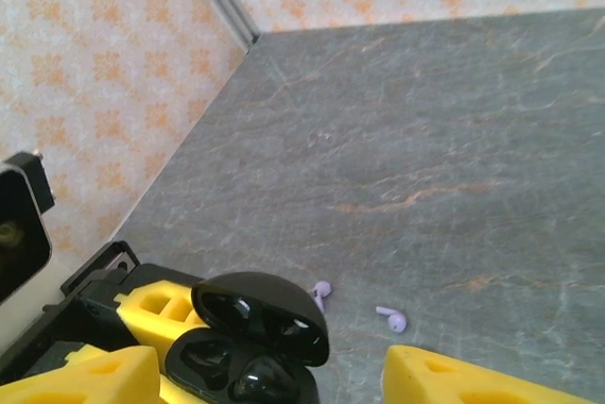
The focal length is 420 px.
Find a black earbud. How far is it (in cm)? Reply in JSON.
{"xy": [266, 384], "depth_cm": 11.2}
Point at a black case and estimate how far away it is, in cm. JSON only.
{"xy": [266, 331], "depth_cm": 12.6}
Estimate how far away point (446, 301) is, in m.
0.362
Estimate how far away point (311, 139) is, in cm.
56.9
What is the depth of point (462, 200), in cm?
40.5
